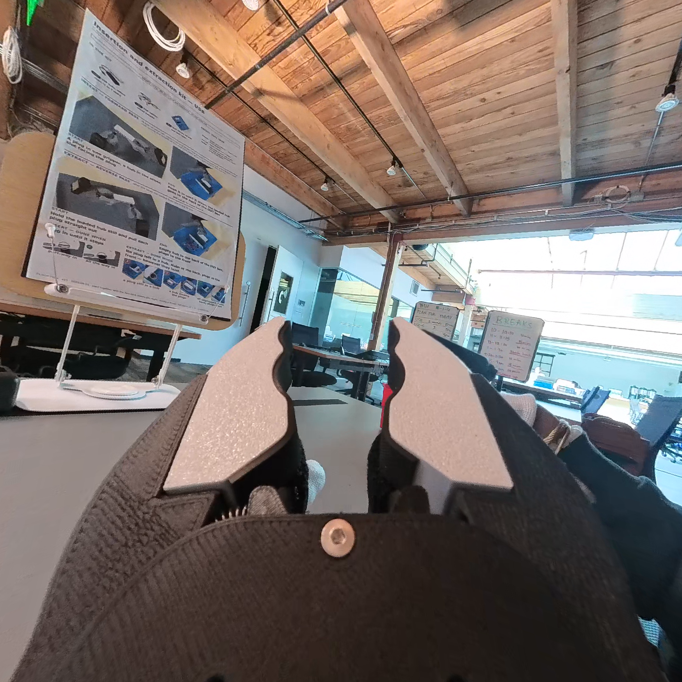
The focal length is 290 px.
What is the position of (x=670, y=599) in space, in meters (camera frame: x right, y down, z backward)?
(0.286, 0.224, -0.249)

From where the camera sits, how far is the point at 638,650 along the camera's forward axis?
1.61 inches

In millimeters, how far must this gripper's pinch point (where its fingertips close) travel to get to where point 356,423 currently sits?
550

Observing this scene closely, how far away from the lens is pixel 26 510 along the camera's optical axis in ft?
0.69

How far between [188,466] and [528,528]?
0.07 metres

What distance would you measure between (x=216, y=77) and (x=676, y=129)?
15.135ft

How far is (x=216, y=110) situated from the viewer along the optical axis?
3712 millimetres

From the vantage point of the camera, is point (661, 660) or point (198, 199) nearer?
point (661, 660)

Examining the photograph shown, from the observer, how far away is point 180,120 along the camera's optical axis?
546mm

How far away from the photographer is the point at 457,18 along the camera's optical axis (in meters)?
2.16

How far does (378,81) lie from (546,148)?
2067 millimetres

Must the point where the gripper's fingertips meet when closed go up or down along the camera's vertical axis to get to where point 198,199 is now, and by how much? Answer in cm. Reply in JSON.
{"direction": "up", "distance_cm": 26.3}

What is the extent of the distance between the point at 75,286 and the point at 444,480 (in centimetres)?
53.7

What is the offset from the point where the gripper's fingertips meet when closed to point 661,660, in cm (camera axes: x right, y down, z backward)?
(29.0, 29.8, -11.5)

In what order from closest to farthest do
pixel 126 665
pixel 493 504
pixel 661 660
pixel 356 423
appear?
pixel 126 665
pixel 493 504
pixel 661 660
pixel 356 423

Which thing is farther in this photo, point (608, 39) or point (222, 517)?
point (608, 39)

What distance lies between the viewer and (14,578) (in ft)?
0.53

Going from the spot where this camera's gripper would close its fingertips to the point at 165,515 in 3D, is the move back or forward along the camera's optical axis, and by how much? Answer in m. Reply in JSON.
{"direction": "back", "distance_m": 0.087}

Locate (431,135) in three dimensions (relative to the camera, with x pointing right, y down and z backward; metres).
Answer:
(1.007, -2.286, -3.188)

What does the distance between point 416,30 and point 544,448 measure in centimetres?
340.2

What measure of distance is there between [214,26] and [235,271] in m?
3.33

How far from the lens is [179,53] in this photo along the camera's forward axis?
2.98 meters

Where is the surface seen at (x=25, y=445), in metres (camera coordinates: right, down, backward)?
(-0.318, 0.106, -0.288)

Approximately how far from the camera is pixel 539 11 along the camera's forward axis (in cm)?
201.1

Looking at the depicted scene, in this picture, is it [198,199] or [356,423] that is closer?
[198,199]

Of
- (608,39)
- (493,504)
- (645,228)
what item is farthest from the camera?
(645,228)

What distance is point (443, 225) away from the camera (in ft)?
15.03
